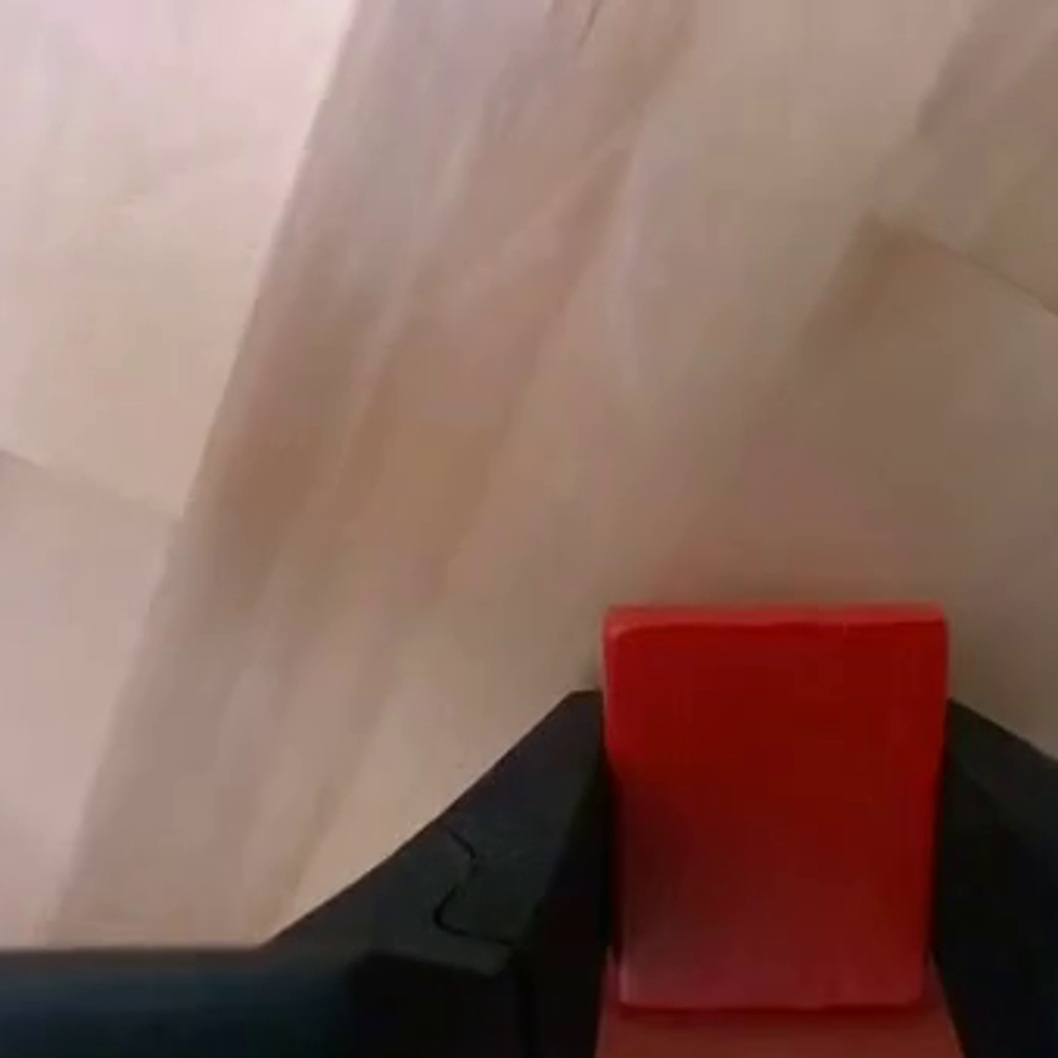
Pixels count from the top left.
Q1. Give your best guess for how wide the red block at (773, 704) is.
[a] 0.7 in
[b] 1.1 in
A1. [b]

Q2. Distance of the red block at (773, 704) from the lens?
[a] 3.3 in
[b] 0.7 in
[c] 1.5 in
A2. [a]

